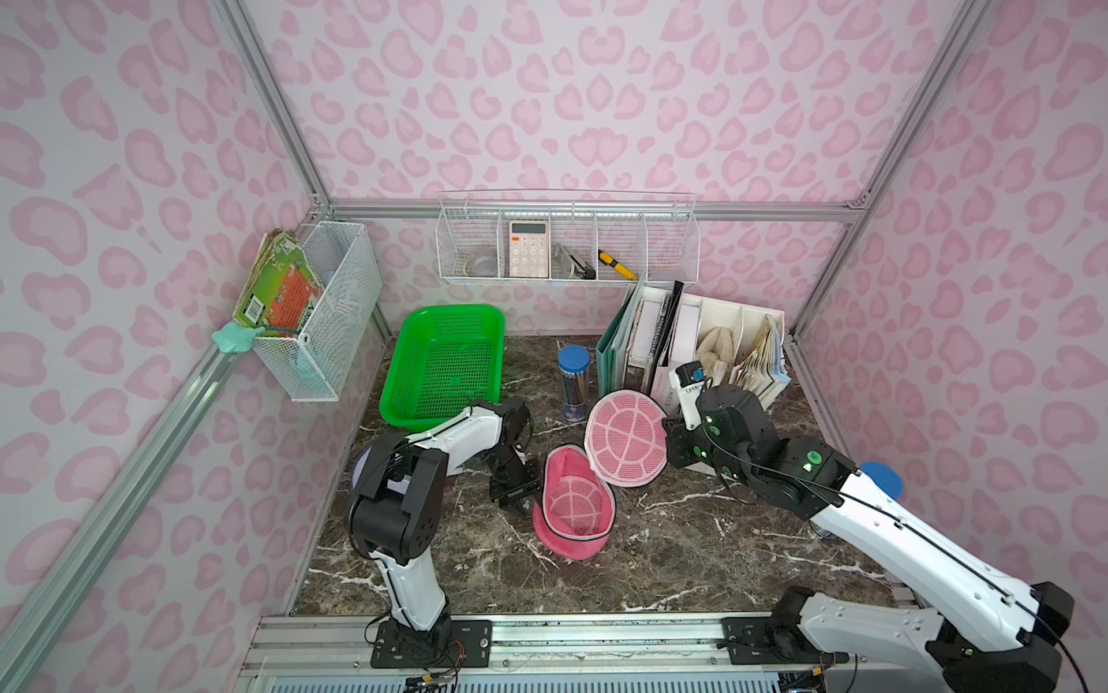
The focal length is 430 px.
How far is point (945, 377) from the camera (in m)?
0.804
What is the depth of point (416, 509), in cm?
49.1
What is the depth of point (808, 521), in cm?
47.7
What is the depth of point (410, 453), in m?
0.538
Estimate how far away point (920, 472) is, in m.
0.860
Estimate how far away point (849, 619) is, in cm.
57.1
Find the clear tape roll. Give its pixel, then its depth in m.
(480, 265), 0.945 m
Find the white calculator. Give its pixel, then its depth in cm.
(528, 242), 96.1 cm
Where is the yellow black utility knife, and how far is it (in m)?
(603, 257), 1.006 m
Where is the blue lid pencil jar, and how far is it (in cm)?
(573, 360), 90.6 cm
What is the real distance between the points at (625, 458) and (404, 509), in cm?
39.4
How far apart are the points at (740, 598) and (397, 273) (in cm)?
106.6
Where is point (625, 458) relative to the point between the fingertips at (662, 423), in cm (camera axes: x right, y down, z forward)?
-5.6, 6.8, 4.4
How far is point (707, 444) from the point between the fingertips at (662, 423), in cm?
14.6
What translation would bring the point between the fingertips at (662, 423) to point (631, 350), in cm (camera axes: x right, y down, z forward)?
-3.4, -12.6, 12.8
